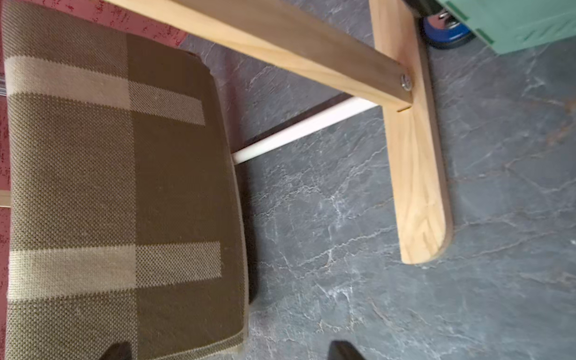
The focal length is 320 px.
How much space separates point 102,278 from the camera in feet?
0.672

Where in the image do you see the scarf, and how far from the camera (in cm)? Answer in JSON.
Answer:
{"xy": [121, 198], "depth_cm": 22.7}

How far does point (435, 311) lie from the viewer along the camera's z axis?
22.9 centimetres

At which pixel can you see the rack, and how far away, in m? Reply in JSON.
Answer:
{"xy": [169, 0], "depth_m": 0.112}

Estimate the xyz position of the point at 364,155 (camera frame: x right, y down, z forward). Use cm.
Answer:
(5.9, -1.8, 27.5)

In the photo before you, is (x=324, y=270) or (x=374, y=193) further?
(x=324, y=270)

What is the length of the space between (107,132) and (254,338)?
25.2 cm

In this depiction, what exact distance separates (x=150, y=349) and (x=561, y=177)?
0.883 ft

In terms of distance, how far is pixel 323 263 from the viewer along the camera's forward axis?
291 millimetres

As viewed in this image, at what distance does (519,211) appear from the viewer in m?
0.206

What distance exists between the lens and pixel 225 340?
0.874 feet

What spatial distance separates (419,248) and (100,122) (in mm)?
248

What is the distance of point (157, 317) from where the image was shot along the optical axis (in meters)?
0.228

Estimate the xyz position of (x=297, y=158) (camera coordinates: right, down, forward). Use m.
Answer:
(0.006, -0.021, 0.327)

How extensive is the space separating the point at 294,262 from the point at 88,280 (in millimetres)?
186

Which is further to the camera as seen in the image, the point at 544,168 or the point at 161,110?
the point at 161,110

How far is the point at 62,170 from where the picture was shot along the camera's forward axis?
200 mm

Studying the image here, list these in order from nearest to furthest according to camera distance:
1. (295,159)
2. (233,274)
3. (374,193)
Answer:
(374,193), (233,274), (295,159)

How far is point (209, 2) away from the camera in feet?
0.411
